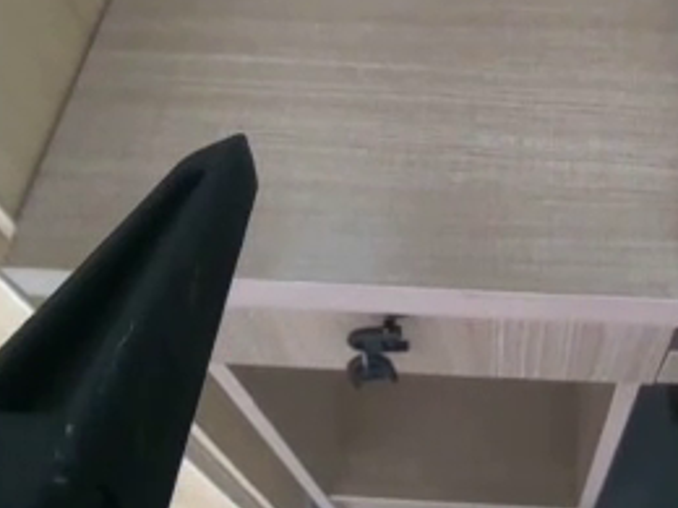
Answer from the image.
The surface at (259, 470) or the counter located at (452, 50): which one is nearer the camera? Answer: the counter located at (452, 50)
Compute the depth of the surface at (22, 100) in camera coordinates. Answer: 443 mm
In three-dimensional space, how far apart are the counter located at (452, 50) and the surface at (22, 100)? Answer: 214 mm
